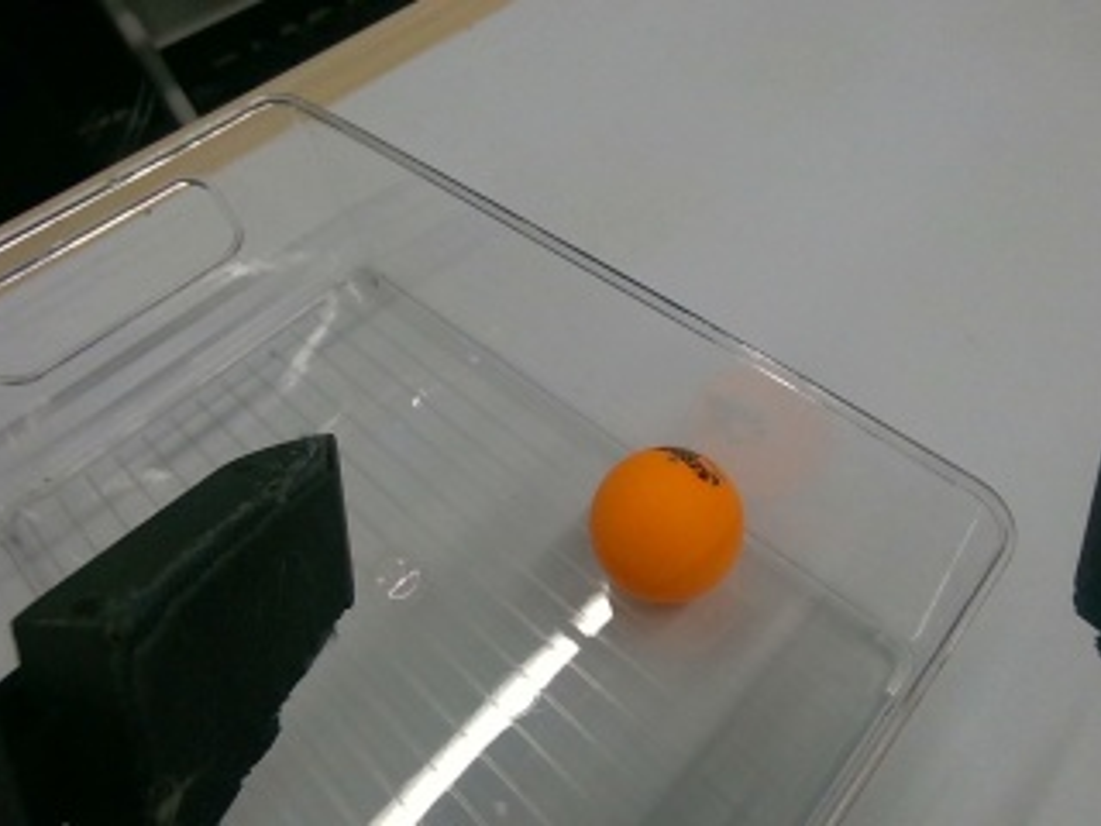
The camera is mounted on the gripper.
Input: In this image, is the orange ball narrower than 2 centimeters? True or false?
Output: false
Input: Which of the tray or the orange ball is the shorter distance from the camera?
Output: orange ball
